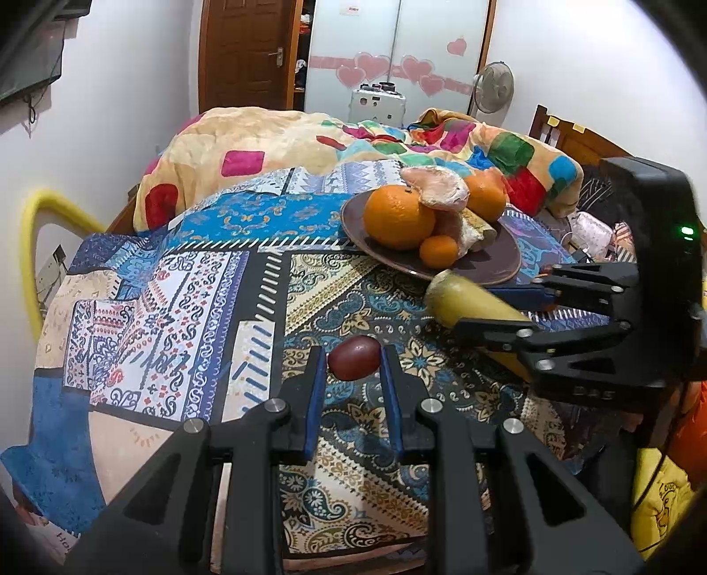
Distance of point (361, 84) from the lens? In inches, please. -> approximately 58.7in
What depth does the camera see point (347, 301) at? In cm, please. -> approximately 20.5cm
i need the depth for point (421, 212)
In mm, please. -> approximately 219mm
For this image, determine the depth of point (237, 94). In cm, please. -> approximately 190.9cm
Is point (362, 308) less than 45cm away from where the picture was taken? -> yep
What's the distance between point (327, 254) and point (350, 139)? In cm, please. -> approximately 64.5cm
